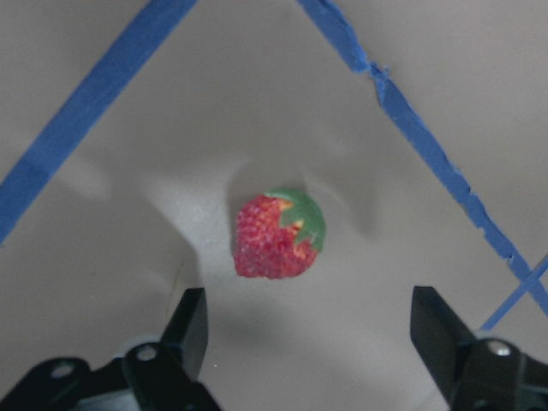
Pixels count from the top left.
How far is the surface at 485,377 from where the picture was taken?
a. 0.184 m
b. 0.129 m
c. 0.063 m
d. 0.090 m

d. 0.090 m

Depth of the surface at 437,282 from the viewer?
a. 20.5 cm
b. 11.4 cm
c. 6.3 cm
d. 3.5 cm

a. 20.5 cm

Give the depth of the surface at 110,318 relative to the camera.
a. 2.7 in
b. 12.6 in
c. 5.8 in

c. 5.8 in

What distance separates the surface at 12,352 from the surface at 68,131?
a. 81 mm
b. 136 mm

a. 81 mm

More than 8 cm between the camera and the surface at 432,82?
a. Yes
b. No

a. Yes

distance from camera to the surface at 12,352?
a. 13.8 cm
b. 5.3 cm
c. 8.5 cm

a. 13.8 cm

